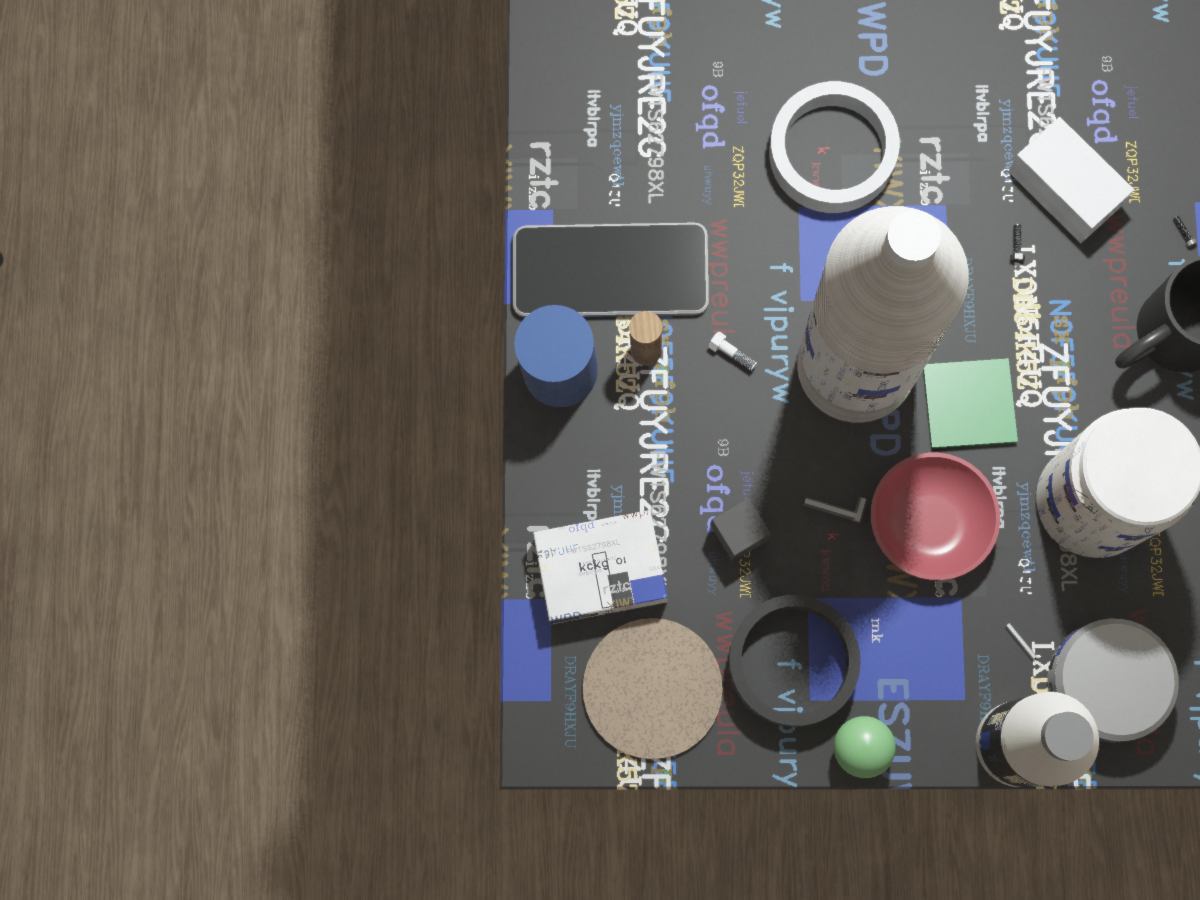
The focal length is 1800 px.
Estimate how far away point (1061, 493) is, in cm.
122.5
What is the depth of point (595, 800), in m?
1.998
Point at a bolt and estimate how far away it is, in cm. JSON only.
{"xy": [1185, 231], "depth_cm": 133.9}
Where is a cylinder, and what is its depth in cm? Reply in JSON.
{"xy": [645, 338], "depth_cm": 127.4}
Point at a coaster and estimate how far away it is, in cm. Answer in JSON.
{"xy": [652, 688], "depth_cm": 128.9}
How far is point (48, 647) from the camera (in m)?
2.052
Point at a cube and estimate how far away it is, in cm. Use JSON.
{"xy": [740, 529], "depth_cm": 128.2}
